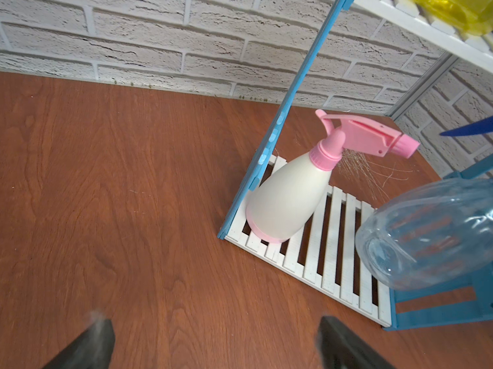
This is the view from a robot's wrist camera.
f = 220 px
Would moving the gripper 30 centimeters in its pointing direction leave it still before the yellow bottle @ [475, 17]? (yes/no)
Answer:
no
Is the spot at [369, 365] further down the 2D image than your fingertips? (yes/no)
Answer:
yes
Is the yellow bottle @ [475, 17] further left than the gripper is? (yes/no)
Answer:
no
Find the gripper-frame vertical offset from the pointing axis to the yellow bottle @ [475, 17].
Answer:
13.3 centimeters up
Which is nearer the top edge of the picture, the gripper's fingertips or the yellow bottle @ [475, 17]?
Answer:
the yellow bottle @ [475, 17]
